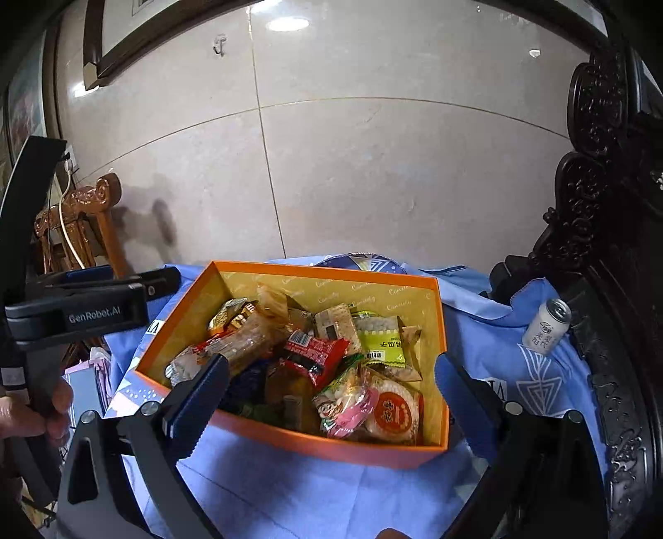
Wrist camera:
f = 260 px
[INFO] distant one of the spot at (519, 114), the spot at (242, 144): the spot at (242, 144)
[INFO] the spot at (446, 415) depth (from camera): 18 cm
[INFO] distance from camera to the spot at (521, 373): 29 cm
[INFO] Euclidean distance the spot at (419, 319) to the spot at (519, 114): 36 cm
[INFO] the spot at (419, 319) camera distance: 35 cm
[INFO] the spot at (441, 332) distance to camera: 25 cm
